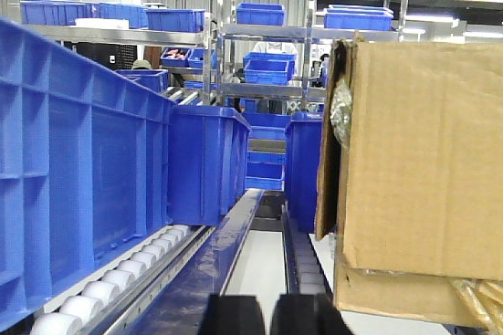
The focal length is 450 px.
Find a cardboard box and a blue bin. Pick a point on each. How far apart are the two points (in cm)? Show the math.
Cardboard box: at (441, 155), depth ≈ 30.3 cm
Blue bin: at (57, 173), depth ≈ 32.0 cm
Gap in the image plane ≈ 26.3 cm
Depth gap = 32.0 - 30.3 = 1.7 cm
Total distance = sqrt(gap in the image plane^2 + depth gap^2) = sqrt(26.3^2 + 1.7^2) = 26.4 cm
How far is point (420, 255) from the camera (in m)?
0.310
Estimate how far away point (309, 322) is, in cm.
9.3
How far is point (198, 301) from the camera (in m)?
0.326
